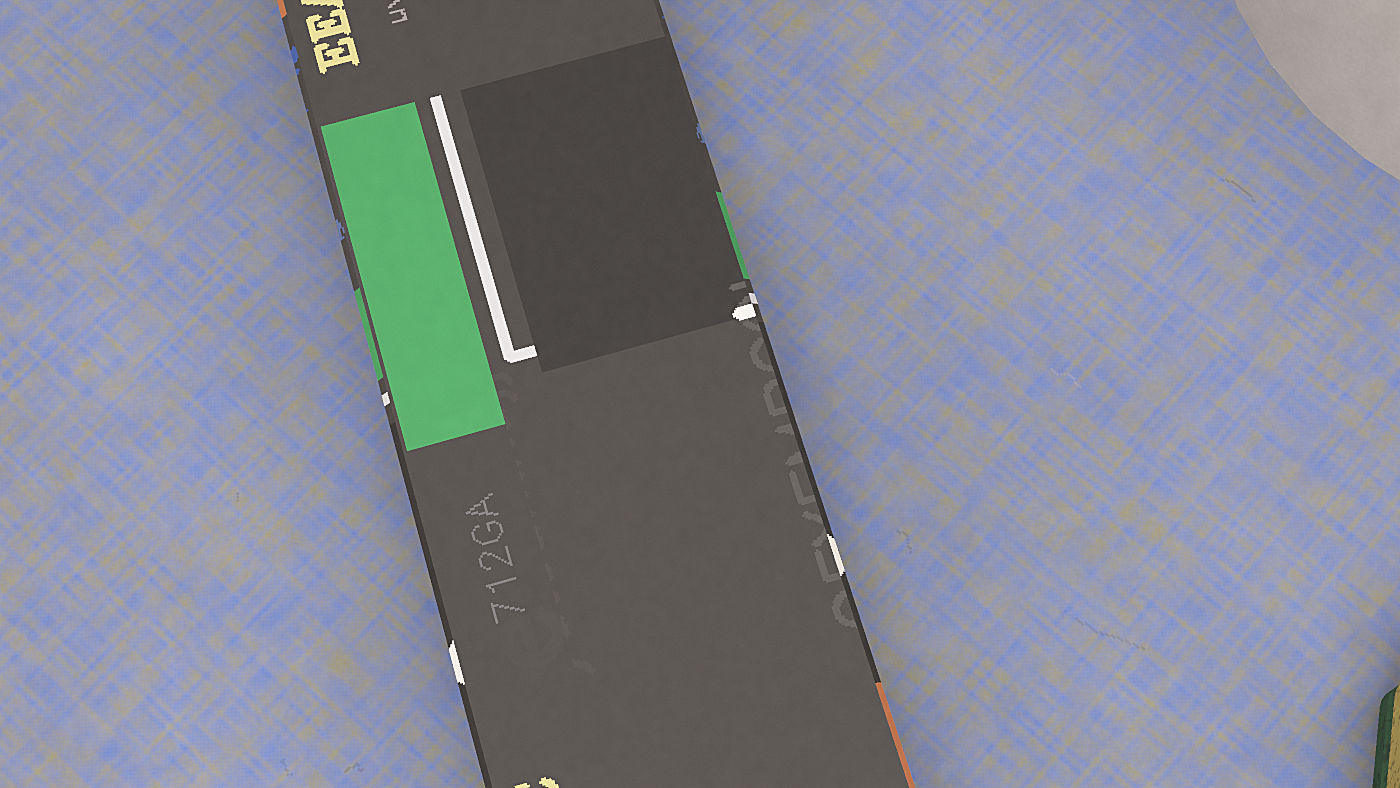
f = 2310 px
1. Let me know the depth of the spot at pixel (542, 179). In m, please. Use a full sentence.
The spot at pixel (542, 179) lies at roughly 0.294m from the camera.
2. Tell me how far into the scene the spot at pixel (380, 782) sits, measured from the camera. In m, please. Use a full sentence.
The camera is separated from the spot at pixel (380, 782) by 0.307m.
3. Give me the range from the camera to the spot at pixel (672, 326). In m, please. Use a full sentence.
The camera depth at the spot at pixel (672, 326) is 0.288m.
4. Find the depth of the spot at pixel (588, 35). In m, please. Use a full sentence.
Relative to the camera, the spot at pixel (588, 35) sits at a depth of 0.301m.
